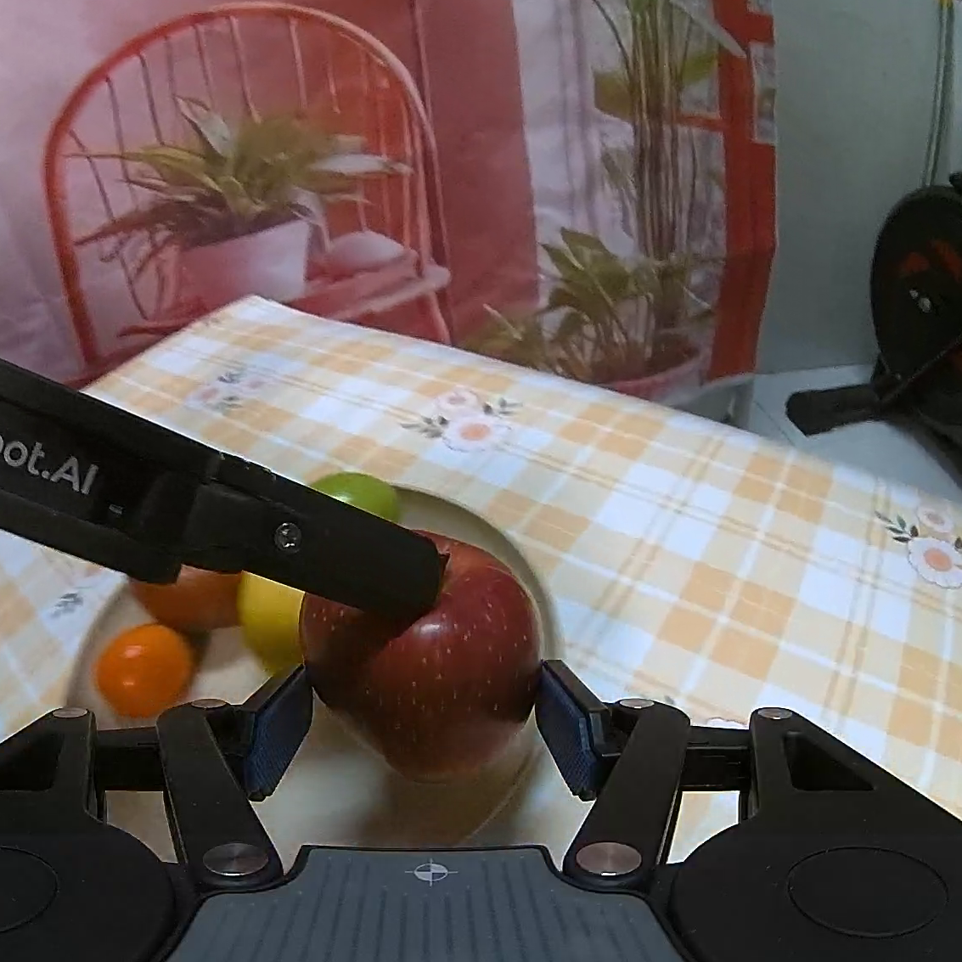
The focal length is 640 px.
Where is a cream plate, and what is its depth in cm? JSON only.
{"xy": [336, 795], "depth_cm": 20.4}
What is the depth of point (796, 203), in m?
0.984
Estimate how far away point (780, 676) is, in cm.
21.3
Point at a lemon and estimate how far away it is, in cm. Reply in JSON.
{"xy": [271, 607], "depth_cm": 21.1}
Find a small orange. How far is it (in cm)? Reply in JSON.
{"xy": [143, 668], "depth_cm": 22.3}
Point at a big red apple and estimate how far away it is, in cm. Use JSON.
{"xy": [441, 692], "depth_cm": 11.9}
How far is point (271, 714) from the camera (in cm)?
10.6
